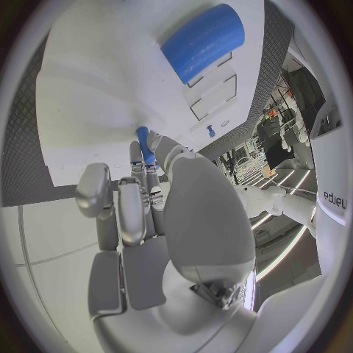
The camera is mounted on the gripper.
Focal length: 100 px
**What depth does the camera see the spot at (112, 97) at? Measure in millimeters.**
About 75 mm

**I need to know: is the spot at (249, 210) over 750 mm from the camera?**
No

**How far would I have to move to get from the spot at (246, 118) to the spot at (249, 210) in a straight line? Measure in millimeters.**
About 272 mm

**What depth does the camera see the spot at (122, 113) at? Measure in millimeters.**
About 97 mm

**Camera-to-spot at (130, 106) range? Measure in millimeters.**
About 94 mm

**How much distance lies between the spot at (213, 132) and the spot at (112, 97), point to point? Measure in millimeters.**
About 189 mm

